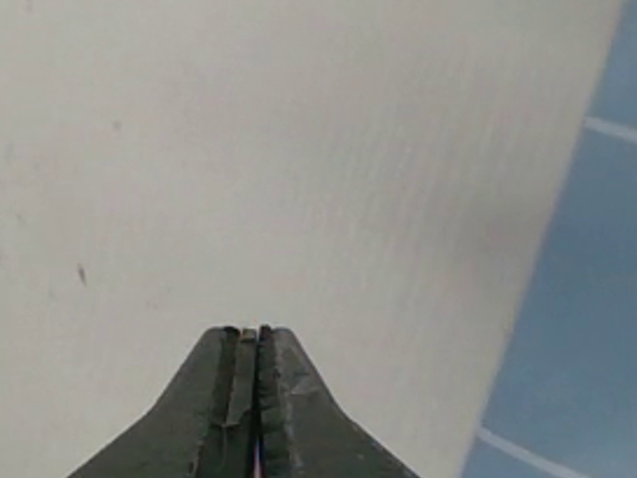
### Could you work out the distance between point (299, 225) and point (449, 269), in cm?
approx. 4.6 cm

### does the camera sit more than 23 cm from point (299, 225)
yes

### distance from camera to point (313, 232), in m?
approx. 0.285 m

